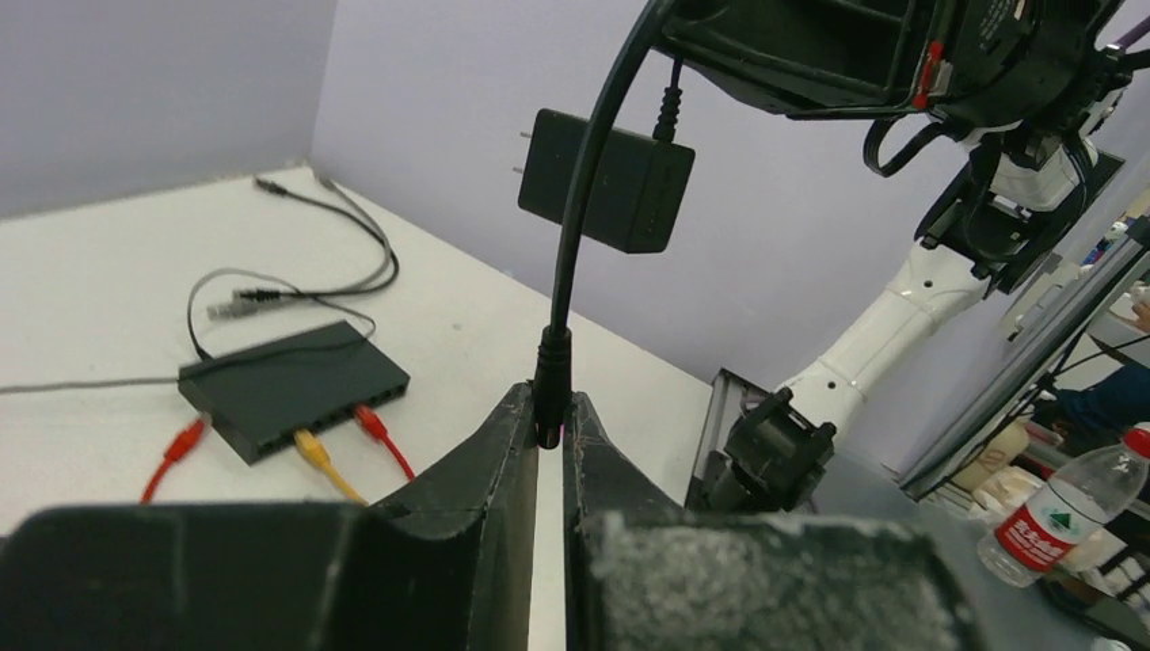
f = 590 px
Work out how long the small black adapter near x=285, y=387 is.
Around 0.156 metres long.
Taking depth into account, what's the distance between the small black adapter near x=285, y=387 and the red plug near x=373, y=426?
Looks like 0.078 metres.
